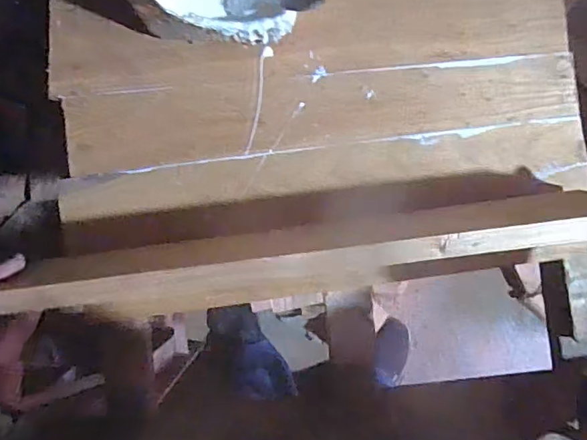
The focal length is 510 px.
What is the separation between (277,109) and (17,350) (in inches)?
12.82

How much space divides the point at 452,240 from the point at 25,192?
118.5 cm

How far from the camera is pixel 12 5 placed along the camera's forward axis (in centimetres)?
109.6

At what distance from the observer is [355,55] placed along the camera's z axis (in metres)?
0.541

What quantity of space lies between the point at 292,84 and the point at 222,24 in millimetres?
104

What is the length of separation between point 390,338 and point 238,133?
89.3 cm

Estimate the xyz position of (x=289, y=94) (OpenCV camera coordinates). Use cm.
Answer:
(-0.5, -13.7, 54.1)

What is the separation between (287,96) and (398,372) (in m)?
0.950

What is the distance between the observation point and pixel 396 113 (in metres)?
0.539

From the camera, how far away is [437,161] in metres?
0.544

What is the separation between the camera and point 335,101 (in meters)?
0.540

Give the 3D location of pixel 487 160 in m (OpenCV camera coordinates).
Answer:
(0.208, -0.066, 0.544)

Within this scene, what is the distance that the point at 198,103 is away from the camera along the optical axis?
0.544 metres

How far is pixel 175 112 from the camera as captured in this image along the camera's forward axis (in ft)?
1.793

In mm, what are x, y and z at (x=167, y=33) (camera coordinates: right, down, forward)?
(-132, -198, 524)

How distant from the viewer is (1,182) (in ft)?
4.122

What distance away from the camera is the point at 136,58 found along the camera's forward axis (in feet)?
1.764

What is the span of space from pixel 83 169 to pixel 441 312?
102.2 centimetres
